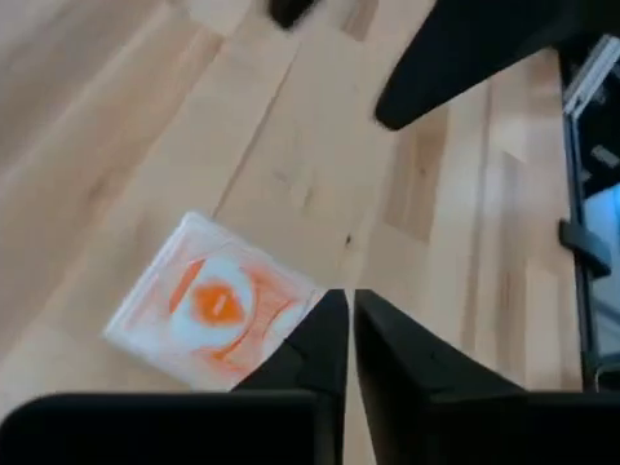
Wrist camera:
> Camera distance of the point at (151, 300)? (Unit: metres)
0.191m
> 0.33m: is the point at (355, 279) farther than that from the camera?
no
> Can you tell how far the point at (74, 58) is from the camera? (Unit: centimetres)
22.4cm
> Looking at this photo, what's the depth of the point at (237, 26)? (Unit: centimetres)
28.6cm
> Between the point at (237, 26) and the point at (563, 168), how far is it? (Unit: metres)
0.323m
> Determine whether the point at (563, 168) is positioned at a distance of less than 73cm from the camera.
yes
